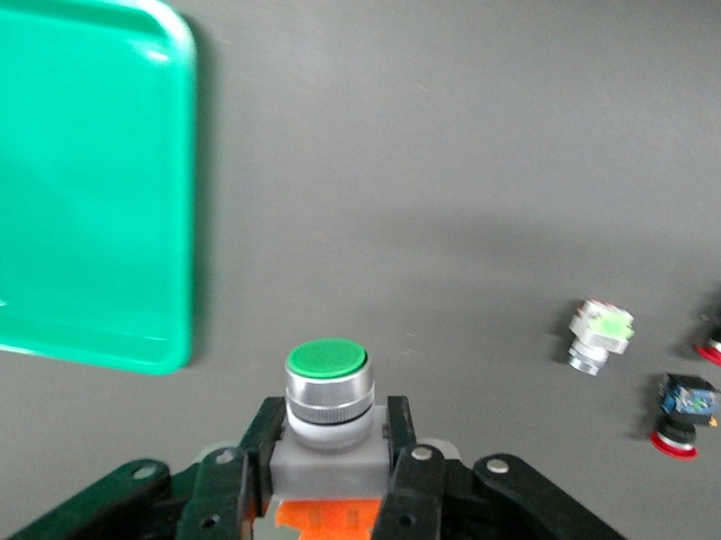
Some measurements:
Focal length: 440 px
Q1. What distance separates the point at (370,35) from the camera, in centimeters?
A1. 34.0cm

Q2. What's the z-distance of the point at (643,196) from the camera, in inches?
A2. 14.4in

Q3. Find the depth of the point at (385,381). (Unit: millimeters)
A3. 448mm

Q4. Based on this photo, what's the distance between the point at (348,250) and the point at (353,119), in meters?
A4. 0.114m

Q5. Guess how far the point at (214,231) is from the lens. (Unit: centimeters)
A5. 40.5cm

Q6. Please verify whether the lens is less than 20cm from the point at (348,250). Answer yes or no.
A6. No

